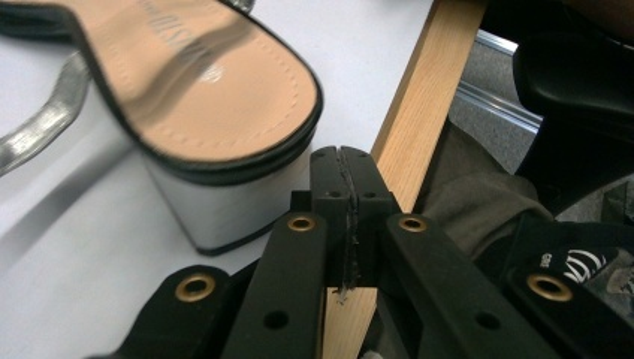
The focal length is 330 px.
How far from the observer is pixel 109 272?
0.348 ft

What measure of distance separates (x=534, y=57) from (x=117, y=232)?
0.977 feet

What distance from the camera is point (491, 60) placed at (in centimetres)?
116.3

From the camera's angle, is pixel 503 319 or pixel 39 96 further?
pixel 39 96

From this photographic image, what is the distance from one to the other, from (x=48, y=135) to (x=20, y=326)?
71 mm

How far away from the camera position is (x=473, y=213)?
273 millimetres

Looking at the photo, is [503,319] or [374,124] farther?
[374,124]

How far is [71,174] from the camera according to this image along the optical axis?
120 mm

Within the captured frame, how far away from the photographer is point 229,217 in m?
0.103

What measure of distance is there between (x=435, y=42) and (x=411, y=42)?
0.092ft

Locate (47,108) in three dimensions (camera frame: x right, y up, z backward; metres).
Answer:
(-0.111, 0.029, -0.132)

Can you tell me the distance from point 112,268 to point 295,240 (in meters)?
0.077

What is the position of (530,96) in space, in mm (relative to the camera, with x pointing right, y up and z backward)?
(158, 62, -240)

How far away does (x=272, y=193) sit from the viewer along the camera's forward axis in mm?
98

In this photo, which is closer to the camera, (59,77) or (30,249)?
(30,249)

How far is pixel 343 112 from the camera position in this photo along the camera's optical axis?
158mm

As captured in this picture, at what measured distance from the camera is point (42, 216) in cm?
11.1
